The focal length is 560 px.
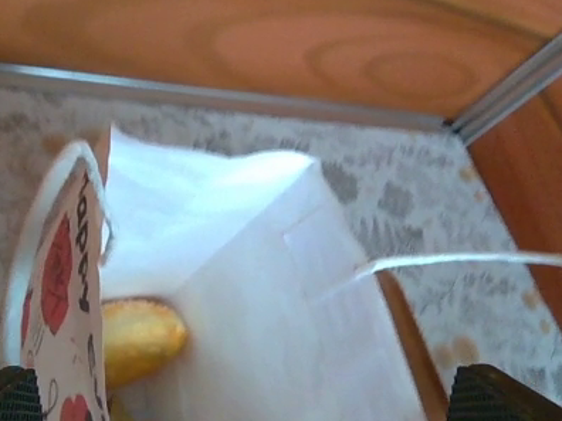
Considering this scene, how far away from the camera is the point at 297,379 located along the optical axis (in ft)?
0.98

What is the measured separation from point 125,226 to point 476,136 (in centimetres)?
79.5

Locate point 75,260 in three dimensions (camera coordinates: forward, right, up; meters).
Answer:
(0.218, -0.083, -0.020)

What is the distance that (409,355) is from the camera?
605mm

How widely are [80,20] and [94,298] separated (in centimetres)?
43.3

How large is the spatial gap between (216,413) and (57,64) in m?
0.41

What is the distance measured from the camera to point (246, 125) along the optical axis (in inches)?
26.31

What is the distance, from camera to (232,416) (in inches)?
13.56

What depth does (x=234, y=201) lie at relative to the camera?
0.30 m

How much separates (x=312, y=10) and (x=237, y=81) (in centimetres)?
13.0

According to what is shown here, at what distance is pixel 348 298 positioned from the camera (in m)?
0.27

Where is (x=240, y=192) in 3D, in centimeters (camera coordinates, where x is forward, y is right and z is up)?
(28.8, -2.1, 1.0)

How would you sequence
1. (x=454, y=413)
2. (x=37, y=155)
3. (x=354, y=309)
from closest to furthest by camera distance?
(x=454, y=413) < (x=354, y=309) < (x=37, y=155)

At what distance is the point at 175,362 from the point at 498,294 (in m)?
0.51

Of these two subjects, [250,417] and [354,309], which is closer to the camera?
[354,309]

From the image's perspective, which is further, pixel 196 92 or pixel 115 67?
pixel 196 92

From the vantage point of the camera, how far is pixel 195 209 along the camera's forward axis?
0.945 ft

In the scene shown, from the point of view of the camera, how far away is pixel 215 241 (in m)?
0.33

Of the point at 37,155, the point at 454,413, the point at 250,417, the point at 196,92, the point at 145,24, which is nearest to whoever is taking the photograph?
the point at 454,413

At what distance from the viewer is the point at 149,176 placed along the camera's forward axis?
0.801 feet

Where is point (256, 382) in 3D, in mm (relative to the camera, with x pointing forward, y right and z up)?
(326, -15, -101)

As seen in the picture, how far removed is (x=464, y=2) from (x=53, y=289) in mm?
635

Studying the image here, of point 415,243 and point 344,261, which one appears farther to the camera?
point 415,243
